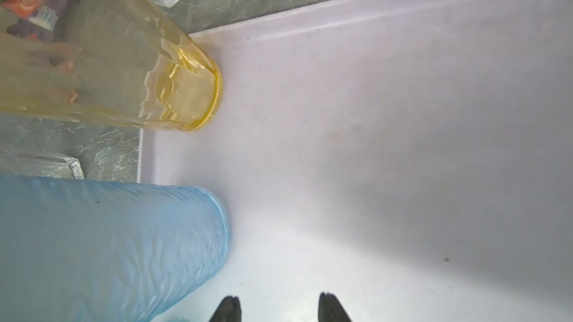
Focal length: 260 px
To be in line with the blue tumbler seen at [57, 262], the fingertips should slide 71 millimetres left.
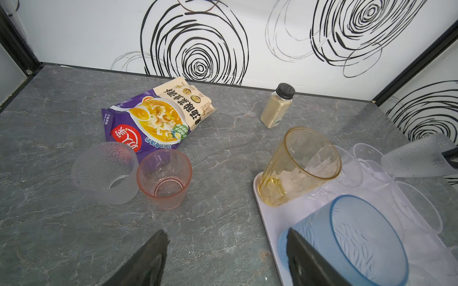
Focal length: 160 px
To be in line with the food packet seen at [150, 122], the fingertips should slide 163 millimetres left.
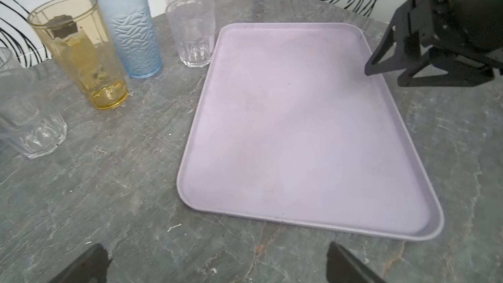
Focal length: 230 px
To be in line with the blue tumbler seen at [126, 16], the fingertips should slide 129 millimetres left.
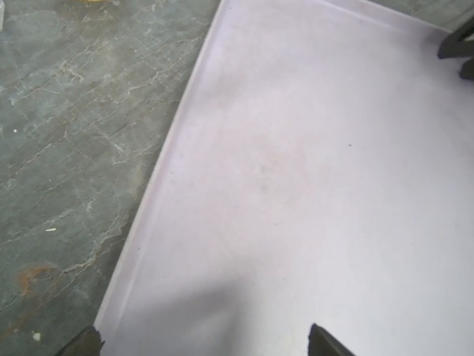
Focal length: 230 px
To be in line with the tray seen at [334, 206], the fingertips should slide 93 millimetres right.
